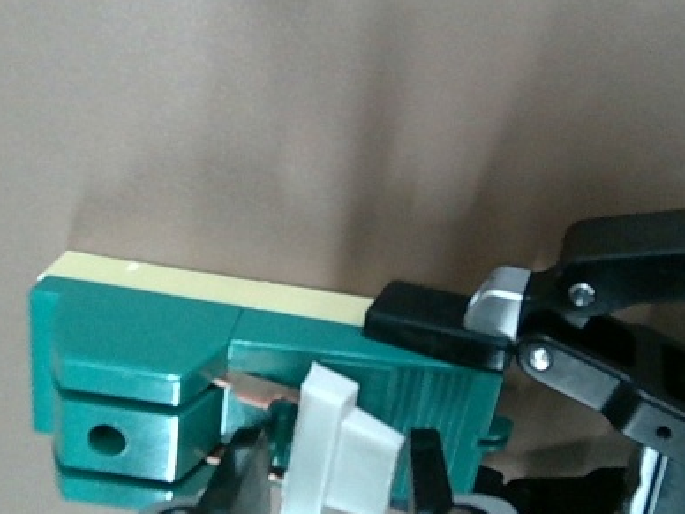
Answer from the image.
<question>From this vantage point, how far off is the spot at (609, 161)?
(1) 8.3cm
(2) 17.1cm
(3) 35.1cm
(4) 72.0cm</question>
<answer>2</answer>
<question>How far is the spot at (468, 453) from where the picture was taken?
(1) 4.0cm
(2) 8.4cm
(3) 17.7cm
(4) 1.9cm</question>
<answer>3</answer>
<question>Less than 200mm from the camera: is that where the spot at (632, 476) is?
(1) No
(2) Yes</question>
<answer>2</answer>
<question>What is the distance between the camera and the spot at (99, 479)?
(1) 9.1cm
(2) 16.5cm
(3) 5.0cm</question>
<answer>2</answer>
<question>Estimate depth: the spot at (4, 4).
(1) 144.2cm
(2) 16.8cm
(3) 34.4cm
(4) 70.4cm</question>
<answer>2</answer>
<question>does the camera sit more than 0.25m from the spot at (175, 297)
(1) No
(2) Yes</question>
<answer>1</answer>
